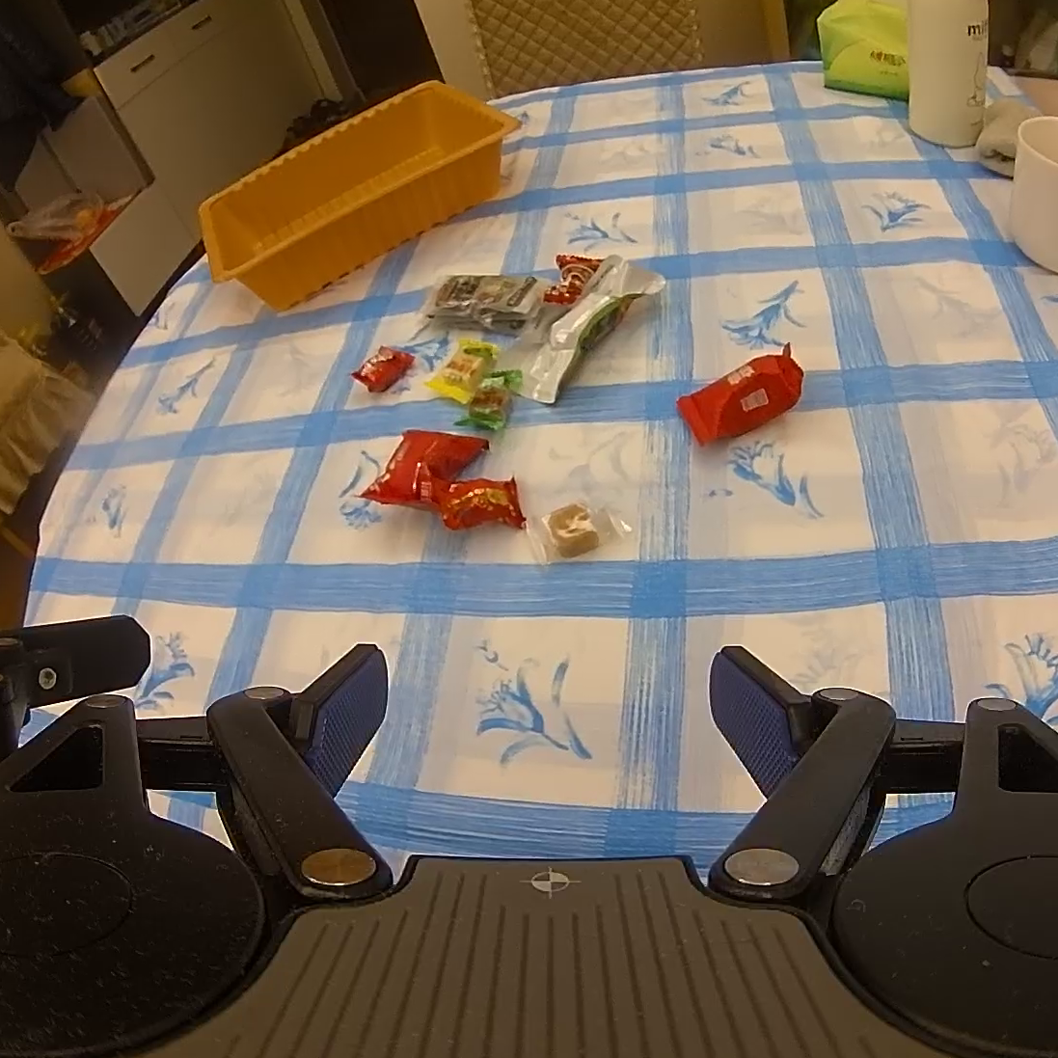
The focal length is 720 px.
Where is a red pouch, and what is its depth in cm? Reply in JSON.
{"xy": [762, 391], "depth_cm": 34.7}
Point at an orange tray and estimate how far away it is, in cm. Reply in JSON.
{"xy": [435, 138], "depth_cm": 67.2}
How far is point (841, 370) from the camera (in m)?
0.373
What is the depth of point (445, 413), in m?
0.430
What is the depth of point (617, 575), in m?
0.333
